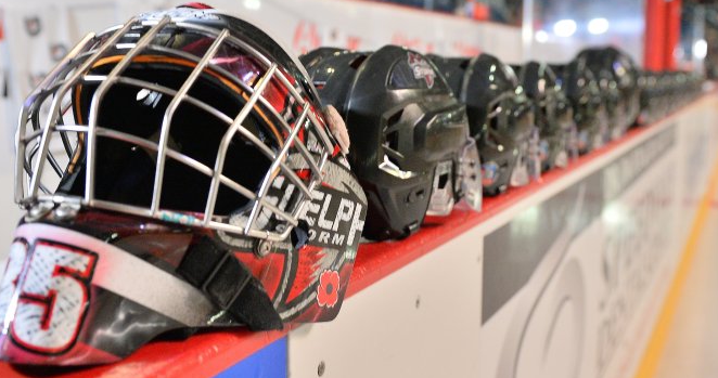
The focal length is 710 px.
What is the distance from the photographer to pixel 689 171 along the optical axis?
4895mm

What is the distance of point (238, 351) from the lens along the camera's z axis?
0.62m

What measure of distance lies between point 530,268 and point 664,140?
231 centimetres

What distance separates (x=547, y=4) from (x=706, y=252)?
4.45 m

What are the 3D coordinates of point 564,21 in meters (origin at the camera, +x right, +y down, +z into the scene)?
(2.50, -2.05, 8.64)

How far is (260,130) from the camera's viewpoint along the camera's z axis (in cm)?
66

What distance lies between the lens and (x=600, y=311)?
2.05m

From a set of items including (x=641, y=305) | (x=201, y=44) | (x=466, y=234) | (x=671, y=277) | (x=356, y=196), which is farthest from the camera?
(x=671, y=277)

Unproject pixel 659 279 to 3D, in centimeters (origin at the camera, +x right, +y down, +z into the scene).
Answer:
(148, 45, 349)

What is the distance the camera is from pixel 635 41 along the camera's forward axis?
9239 millimetres

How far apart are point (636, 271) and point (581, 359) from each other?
1.00 meters

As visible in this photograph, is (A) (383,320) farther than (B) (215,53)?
Yes

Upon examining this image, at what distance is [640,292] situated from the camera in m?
2.89

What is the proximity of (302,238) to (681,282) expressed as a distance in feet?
12.5

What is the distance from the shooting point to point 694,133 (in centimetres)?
520

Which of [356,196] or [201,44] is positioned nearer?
[201,44]

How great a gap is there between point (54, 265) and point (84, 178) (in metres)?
0.14

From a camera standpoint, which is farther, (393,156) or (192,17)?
(393,156)

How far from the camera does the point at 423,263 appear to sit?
3.27 feet

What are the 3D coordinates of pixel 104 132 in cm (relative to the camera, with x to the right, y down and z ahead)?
(-19, -4, 53)

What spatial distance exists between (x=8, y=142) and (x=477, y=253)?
177 cm

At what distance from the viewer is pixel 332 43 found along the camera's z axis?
397 centimetres

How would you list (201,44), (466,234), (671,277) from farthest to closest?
(671,277) → (466,234) → (201,44)
